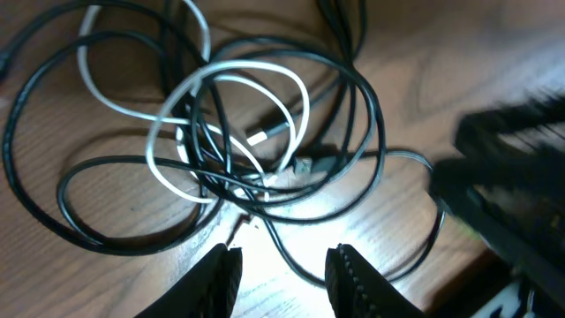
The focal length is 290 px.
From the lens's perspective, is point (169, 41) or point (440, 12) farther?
point (440, 12)

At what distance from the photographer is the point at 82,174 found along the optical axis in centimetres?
18.3

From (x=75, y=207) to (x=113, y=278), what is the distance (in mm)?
56

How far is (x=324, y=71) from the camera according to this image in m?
0.21

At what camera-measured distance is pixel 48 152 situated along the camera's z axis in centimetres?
17.6

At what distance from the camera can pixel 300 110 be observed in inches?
8.21

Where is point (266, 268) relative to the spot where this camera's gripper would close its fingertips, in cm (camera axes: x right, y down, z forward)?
(-1.3, 5.1, 12.9)

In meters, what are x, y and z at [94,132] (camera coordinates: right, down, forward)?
(-0.121, -0.017, 0.180)

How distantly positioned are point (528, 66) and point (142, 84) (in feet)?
1.03

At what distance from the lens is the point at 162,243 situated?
201mm

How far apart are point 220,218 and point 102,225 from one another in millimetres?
77

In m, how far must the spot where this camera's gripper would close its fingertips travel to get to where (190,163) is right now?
0.12

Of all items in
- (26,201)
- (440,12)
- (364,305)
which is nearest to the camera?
(364,305)

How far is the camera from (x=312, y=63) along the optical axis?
20.5 centimetres

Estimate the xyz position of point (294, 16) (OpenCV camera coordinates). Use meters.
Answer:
(0.007, -0.098, 0.196)

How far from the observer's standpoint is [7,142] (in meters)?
0.17

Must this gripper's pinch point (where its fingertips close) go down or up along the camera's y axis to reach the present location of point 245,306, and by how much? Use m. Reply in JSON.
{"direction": "down", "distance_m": 0.082}

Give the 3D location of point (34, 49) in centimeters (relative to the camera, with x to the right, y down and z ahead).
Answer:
(-14.5, -6.4, 16.5)

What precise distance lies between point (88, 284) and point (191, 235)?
77 mm

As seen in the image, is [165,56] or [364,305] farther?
[165,56]

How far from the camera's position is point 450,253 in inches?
10.36

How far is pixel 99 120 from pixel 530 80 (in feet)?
1.13

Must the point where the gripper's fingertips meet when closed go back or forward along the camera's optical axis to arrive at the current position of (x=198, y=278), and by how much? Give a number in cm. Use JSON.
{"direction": "back", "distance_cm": 2.7}

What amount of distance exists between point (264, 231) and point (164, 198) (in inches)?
2.99

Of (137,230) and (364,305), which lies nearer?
(364,305)

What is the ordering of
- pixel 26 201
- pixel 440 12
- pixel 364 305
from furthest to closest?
1. pixel 440 12
2. pixel 26 201
3. pixel 364 305

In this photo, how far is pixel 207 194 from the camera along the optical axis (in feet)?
0.67
